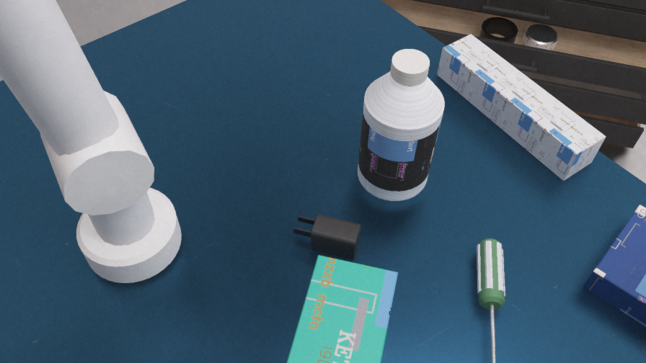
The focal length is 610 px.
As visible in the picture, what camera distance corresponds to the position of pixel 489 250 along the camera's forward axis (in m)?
0.52

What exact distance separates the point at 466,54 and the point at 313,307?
0.35 metres

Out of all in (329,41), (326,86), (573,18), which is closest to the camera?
(326,86)

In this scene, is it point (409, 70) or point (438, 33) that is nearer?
point (409, 70)

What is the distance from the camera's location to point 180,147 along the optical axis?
2.017ft

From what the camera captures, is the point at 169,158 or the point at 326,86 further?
the point at 326,86

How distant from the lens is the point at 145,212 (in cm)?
49.3

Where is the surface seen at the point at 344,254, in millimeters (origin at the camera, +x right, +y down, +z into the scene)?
(18, 63, 530)

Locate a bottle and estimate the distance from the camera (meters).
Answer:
(399,128), 0.500 meters

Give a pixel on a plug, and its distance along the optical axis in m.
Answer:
[332, 235], 0.517 m

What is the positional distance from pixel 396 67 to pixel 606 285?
248mm

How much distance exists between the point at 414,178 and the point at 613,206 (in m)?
0.19

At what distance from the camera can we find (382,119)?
504 millimetres

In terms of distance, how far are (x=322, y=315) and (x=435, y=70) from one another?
37.0 cm

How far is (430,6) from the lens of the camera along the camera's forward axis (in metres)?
1.73

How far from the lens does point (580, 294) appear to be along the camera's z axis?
51.9 cm

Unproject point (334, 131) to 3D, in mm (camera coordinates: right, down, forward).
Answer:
(12, -52, 631)

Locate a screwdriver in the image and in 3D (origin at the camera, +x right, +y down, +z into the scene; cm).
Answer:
[491,281], at (13.7, 8.2, 50.1)

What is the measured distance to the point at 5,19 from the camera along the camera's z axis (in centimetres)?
31.9

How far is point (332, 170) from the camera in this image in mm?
599

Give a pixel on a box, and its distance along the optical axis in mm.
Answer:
(520, 106), 601 mm
